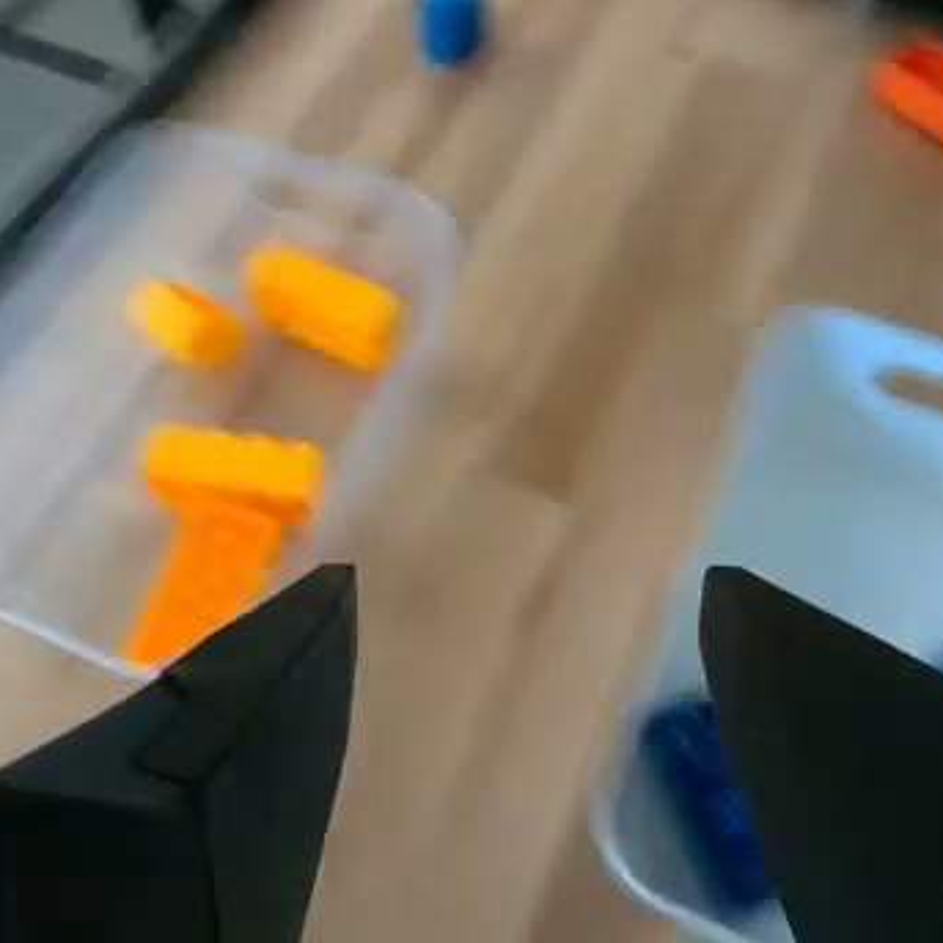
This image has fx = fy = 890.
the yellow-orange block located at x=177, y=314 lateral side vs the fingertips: left
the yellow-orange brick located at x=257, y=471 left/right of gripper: left
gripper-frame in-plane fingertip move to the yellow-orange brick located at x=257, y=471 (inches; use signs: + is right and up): [-3.4, -2.4]
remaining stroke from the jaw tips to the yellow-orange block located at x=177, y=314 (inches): 10.3
